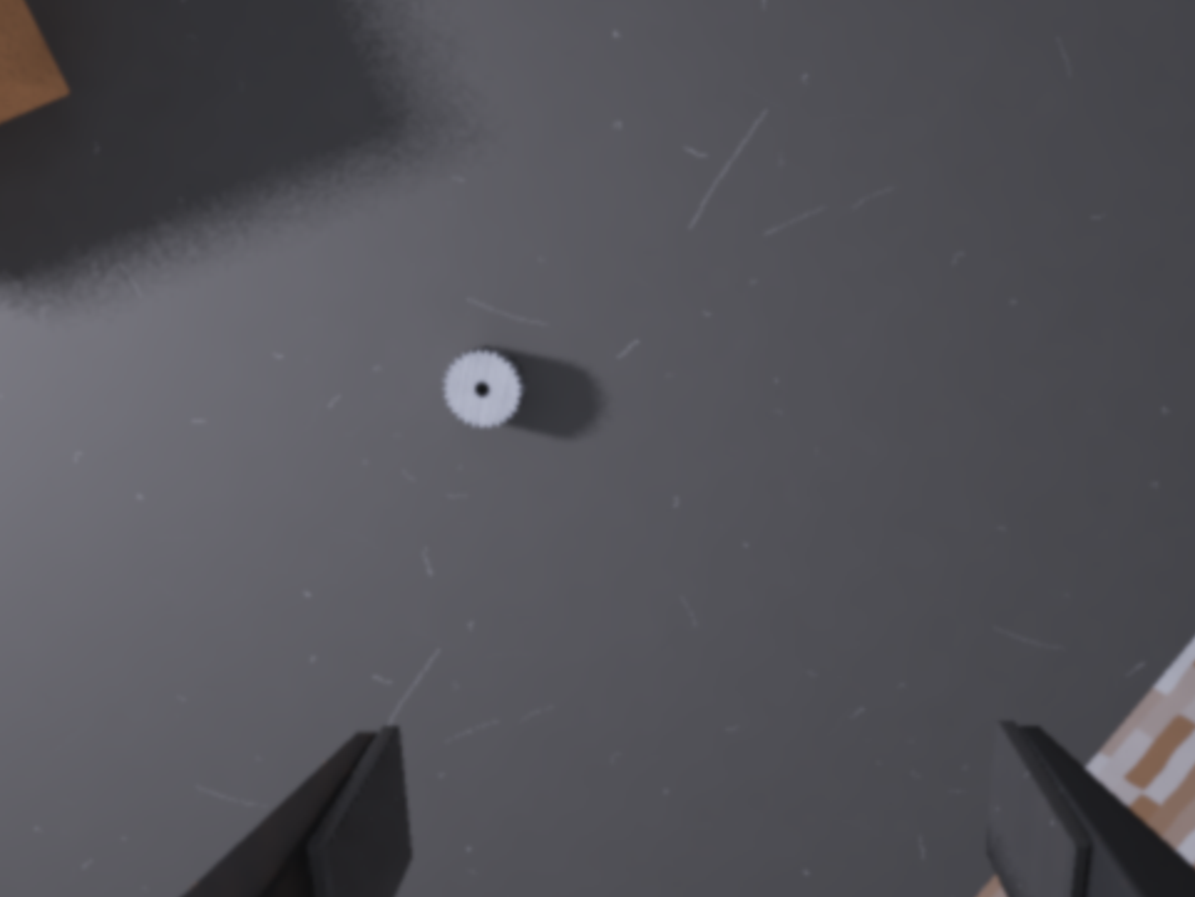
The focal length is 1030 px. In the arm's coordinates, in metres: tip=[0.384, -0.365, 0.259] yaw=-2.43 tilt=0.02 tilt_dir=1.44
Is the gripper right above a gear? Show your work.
Gear: pixel (475, 396)
Going straight down, the gripper lands at: (707, 394)
Error right in the picture ≈ -0.079 m
Error up in the picture ≈ 0.002 m
Picture right, in the arm's axes = (cos(yaw), sin(yaw)) = (cos(-2.43), sin(-2.43)) = (-0.757, -0.653)
Picture up, in the arm's axes = (-sin(yaw), cos(yaw)) = (0.653, -0.757)
Move = error right × picture right + error up × picture up = -0.079 × (-0.757, -0.653) + 0.002 × (0.653, -0.757) = (0.061, 0.050) m
Goal = tip + move = (0.384, -0.365) + (0.061, 0.050) = (0.445, -0.315) m
Length of the move = √(0.061² + 0.050²) = 0.079 m
Lined up (within 0.02 m)? 0.079 ≥ 0.02, so no
